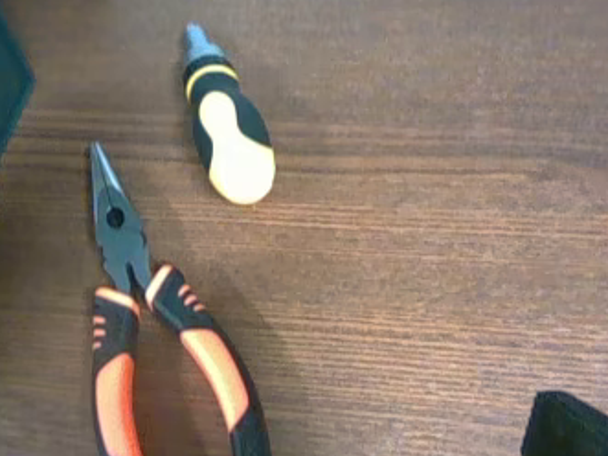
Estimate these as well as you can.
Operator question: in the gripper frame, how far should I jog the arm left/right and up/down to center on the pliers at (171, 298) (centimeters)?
left: 2.4 cm; down: 4.9 cm

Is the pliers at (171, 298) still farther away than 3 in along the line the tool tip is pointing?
yes

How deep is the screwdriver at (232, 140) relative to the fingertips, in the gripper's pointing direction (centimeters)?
15.1 cm

